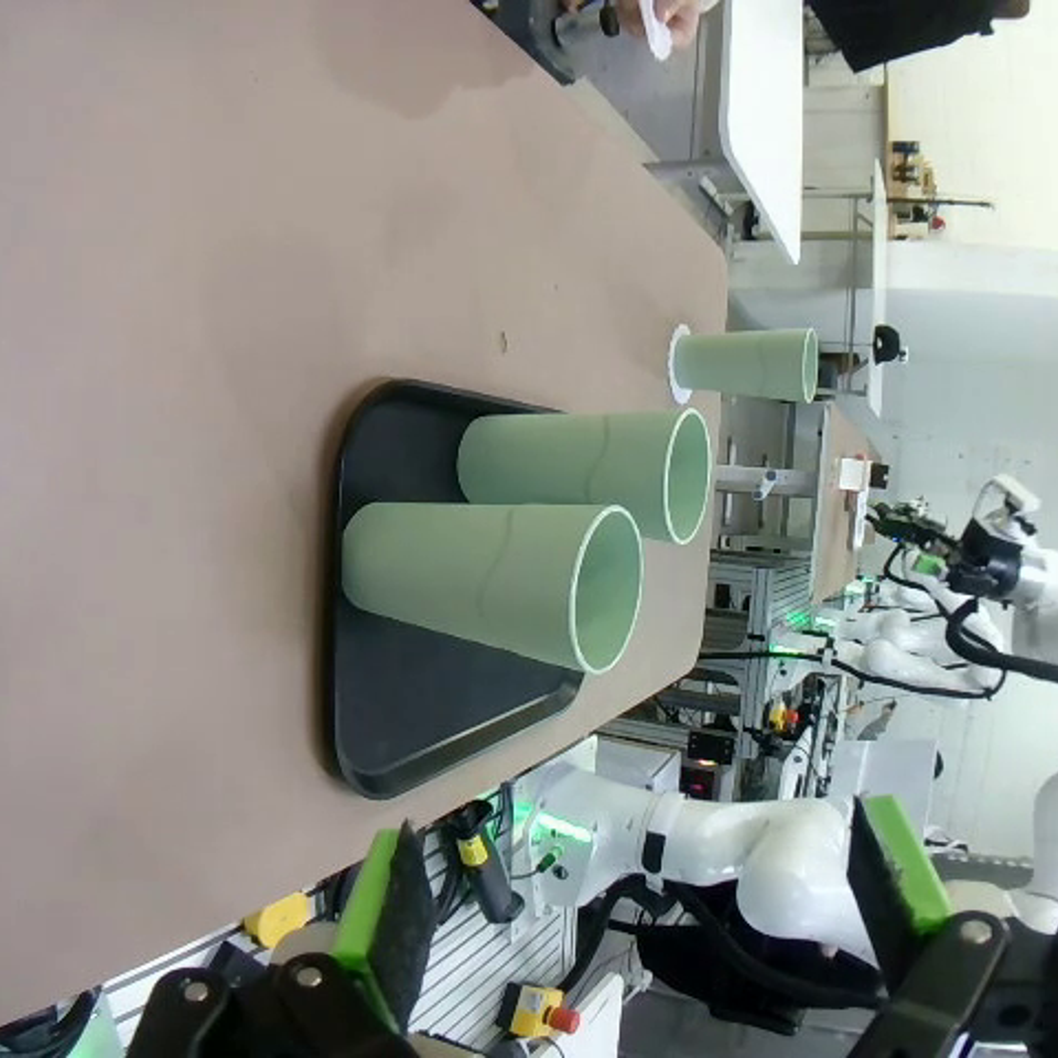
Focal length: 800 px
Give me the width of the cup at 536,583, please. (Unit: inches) 3
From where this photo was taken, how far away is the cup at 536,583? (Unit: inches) 15
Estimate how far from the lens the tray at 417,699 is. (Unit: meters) 0.52
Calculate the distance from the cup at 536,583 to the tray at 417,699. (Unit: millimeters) 203
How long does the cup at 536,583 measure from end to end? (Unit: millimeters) 170
